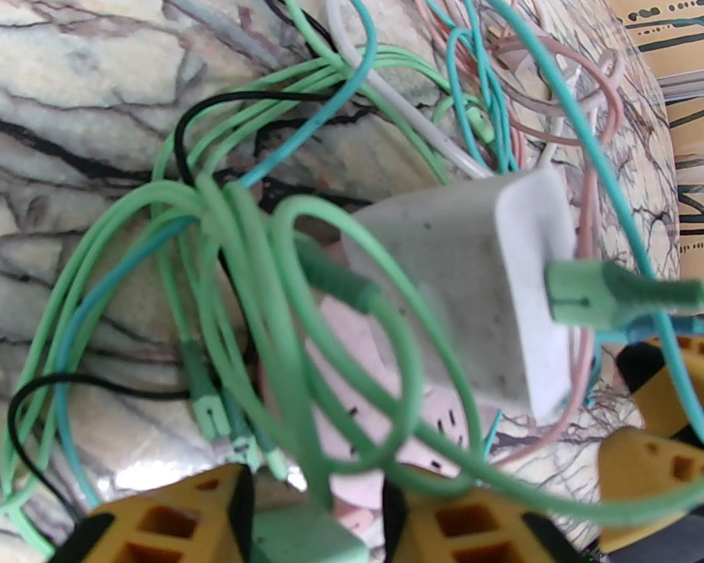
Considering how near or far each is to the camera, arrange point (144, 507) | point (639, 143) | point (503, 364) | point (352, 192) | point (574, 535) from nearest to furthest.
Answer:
point (144, 507)
point (503, 364)
point (352, 192)
point (574, 535)
point (639, 143)

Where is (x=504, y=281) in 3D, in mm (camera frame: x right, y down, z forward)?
(30, 0, 80)

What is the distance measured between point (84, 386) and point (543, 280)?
0.126 m

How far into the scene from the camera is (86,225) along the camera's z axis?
0.106m

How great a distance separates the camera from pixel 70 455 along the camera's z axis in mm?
100

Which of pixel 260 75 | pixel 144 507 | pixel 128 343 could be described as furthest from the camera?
pixel 260 75

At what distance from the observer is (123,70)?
0.109m

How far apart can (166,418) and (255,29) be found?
0.139 meters

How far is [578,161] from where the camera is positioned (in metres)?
0.273

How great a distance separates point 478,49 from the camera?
0.586 feet

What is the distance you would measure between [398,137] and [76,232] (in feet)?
0.423

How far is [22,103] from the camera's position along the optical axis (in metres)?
0.090

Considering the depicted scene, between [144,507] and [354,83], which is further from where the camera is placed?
[354,83]

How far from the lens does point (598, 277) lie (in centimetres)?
7.3

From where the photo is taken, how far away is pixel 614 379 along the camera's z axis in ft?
1.087

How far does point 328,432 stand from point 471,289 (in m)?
0.063

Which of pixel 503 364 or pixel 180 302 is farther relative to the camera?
pixel 180 302

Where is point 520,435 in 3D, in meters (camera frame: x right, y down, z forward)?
(0.104, 0.094, 0.234)

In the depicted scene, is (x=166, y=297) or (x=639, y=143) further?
(x=639, y=143)

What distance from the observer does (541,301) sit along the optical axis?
0.085 metres

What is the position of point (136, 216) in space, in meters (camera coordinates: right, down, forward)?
(-0.064, -0.019, 0.115)

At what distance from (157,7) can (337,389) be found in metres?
0.141

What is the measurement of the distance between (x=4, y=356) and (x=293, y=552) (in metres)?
0.106
